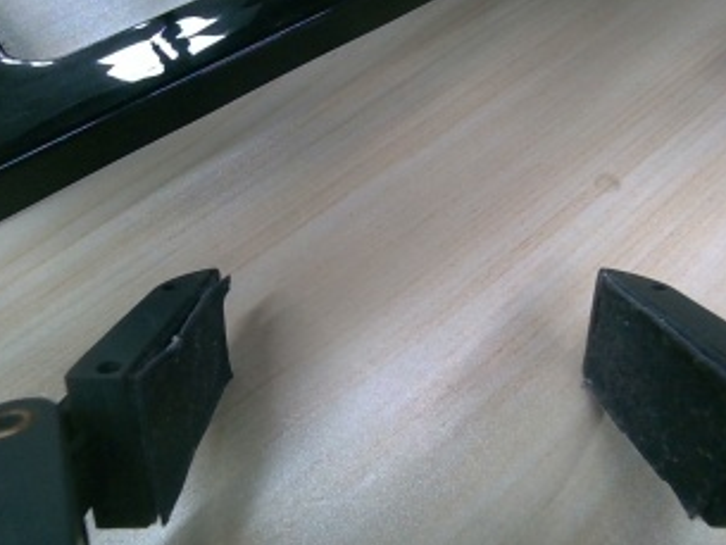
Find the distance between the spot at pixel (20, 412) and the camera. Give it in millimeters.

That's 60 millimeters.

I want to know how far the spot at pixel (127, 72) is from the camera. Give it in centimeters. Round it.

It's 13 centimeters away.

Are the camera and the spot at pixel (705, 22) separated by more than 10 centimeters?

yes

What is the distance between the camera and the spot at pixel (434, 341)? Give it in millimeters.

I'd estimate 109 millimeters.

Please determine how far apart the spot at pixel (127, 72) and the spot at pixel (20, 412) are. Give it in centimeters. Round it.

Somewhere around 10 centimeters.

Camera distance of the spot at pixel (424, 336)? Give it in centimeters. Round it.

Estimated at 11 centimeters.

